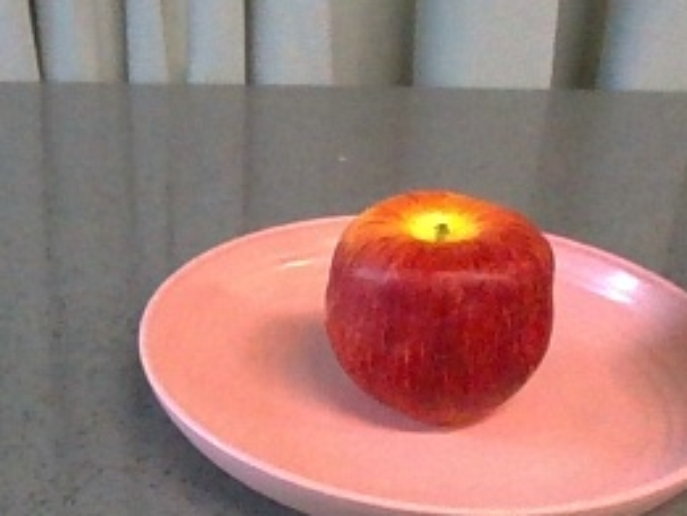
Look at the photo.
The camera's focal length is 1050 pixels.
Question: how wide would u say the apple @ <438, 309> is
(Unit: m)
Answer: 0.070 m

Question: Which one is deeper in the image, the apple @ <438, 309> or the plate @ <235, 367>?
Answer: the plate

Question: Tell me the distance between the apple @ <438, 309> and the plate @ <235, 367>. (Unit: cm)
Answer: 8.6 cm

